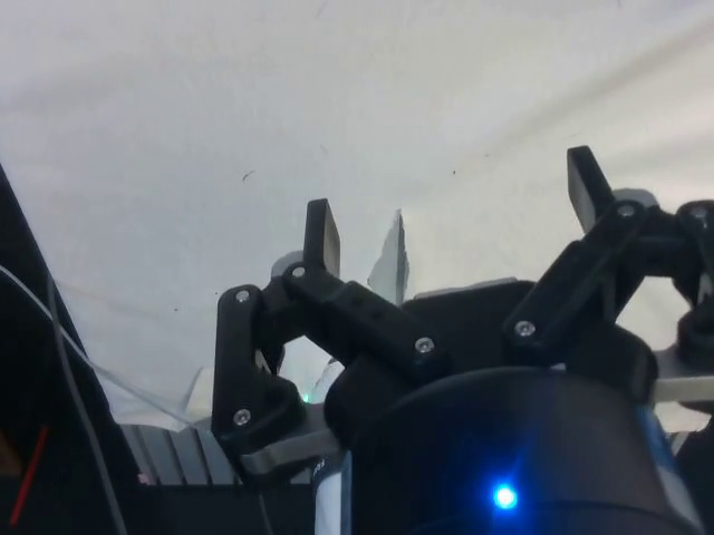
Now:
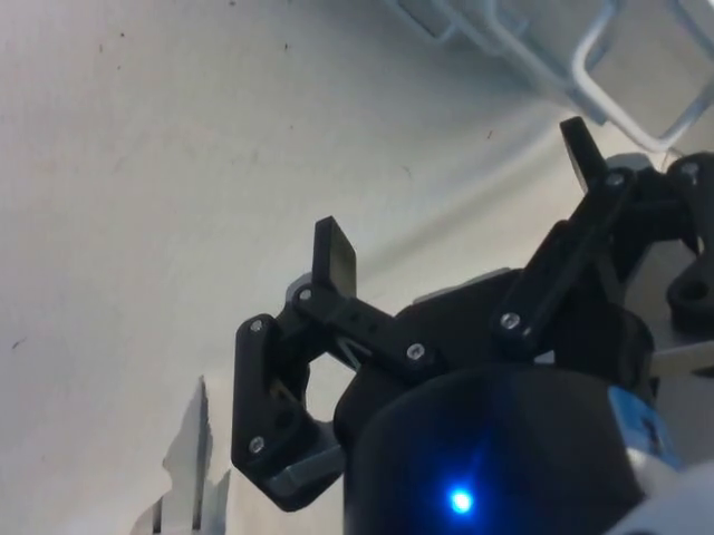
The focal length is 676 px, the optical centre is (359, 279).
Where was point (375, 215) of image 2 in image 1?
[576, 48]
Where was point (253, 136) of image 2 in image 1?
out of view
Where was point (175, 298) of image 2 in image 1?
[373, 137]
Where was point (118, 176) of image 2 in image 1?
[318, 22]
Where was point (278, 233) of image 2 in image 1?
[470, 72]
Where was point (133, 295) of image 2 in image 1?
[336, 135]
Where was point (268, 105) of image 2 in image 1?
out of view
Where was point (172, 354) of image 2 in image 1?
[372, 189]
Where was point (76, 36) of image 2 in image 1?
out of view
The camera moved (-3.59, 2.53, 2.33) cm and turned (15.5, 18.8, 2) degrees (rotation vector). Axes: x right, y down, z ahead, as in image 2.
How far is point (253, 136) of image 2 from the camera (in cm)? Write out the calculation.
Match in image 1: out of view, so can't triangulate
Depth ≈ 52.5 cm
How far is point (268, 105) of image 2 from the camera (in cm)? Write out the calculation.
Match in image 1: out of view, so can't triangulate
Depth ≈ 51.6 cm
